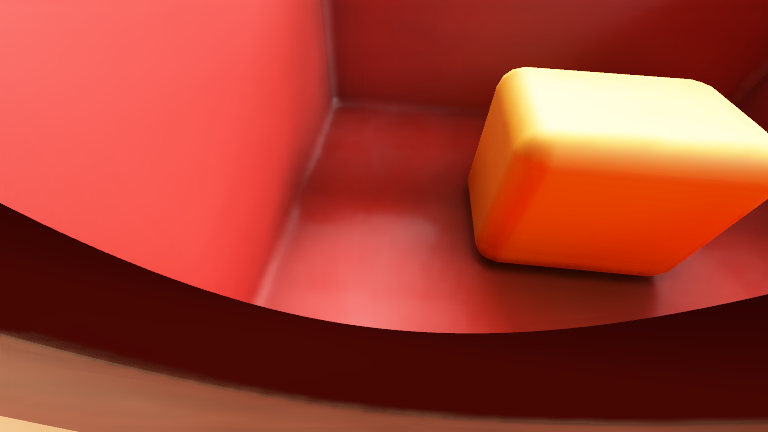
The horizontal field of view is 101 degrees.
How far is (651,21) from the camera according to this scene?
20.9 centimetres

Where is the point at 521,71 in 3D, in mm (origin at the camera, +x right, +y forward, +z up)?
(63, 145, 66)

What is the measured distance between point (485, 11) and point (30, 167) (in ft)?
0.79

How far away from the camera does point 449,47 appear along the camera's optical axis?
9.15 inches

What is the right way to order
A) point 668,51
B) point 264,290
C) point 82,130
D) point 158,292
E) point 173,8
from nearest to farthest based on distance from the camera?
1. point 158,292
2. point 82,130
3. point 173,8
4. point 264,290
5. point 668,51

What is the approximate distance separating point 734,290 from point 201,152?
0.836ft

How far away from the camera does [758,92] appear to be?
0.739ft

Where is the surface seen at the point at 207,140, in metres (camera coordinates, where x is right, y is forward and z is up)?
(-0.057, 0.103, 0.025)

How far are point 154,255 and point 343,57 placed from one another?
210mm

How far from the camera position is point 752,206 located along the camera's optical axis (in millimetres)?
120

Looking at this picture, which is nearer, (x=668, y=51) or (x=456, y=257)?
(x=456, y=257)

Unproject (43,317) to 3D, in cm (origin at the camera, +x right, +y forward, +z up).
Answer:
(-2.5, 2.3, -0.7)

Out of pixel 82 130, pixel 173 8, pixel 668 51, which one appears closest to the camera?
pixel 82 130

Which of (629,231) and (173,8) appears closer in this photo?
(173,8)

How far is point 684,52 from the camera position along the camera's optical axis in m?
0.22

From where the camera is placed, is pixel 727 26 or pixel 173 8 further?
pixel 727 26

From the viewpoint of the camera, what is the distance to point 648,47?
221 mm

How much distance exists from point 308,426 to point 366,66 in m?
0.26

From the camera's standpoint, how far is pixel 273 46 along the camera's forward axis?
146mm

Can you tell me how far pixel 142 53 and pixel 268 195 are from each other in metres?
0.09

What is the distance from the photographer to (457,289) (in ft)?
0.52

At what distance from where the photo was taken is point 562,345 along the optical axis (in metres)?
0.02

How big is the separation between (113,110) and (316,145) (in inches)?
6.42
